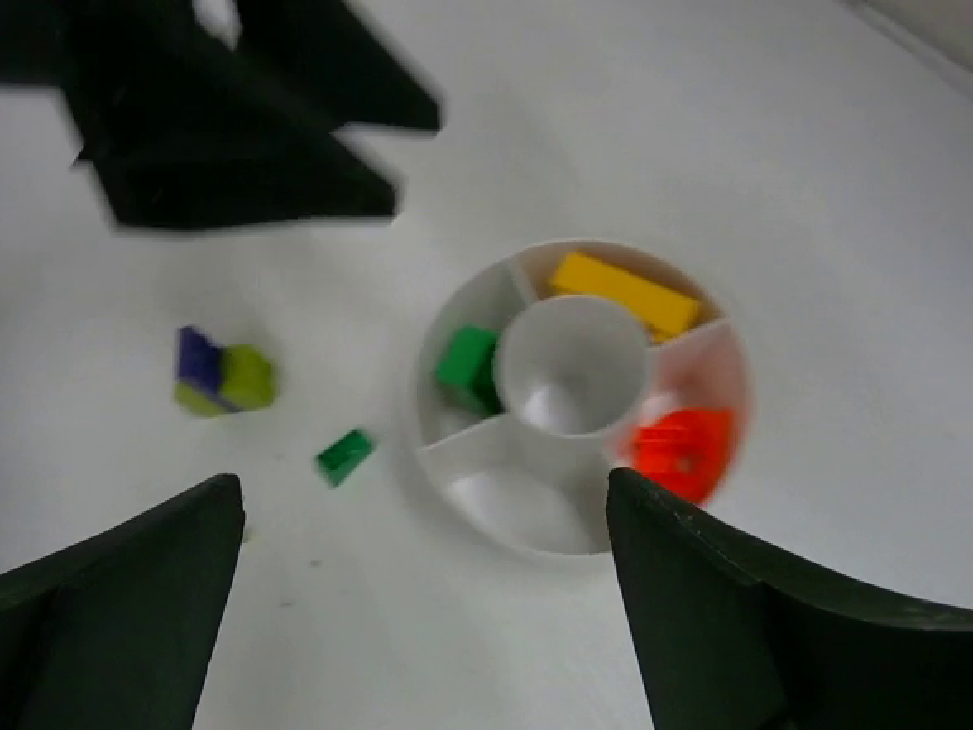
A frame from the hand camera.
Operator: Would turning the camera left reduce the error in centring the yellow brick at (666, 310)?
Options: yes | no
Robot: no
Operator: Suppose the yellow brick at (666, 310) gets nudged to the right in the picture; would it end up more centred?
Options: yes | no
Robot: no
